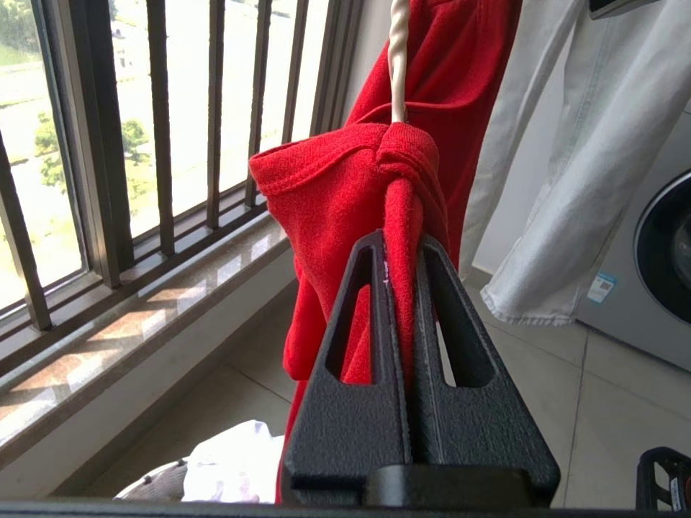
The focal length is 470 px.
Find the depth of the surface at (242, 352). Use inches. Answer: I'd estimate 47.9 inches.
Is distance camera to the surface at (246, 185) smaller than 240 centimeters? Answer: yes
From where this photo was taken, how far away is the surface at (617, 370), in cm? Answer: Depth: 137.4 centimeters.
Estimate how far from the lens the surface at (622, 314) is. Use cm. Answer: Around 137.8 centimeters.
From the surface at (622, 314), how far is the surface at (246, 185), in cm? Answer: Around 115.2 centimeters.
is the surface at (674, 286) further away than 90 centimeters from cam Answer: yes
